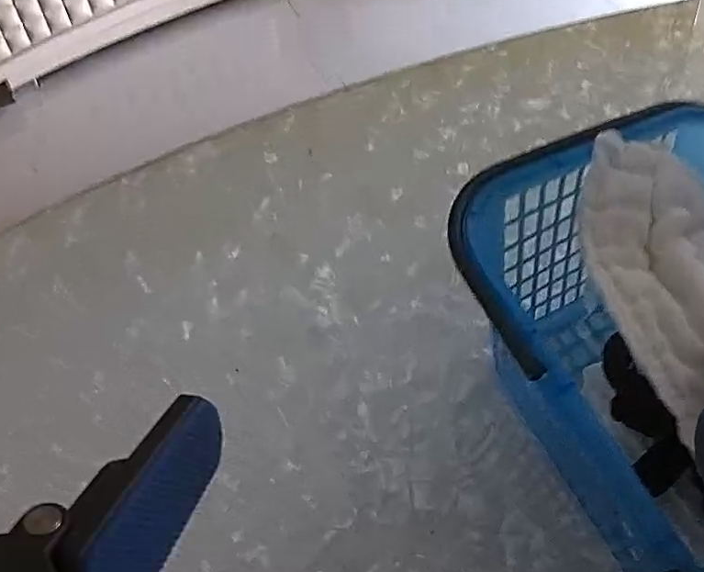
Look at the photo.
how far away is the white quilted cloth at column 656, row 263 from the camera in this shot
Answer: Close to 21.9 cm.
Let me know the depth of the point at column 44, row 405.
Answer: Somewhere near 33.3 cm.
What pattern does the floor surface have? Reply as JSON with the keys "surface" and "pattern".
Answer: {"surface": "floor", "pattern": "mottled with scattered pale flecks"}
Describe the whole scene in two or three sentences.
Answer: A blue plastic basket with a dark handle stands at the right on a greyish floor, holding a puffy white cloth and some black items. A black and blue gripper finger reaches in from the lower left. A pale wall or panel runs along the top, with a white ridged object in the upper left corner.
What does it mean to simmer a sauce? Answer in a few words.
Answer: Cooking it gently just below boiling
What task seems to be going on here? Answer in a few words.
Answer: Probably handling laundry in a basket
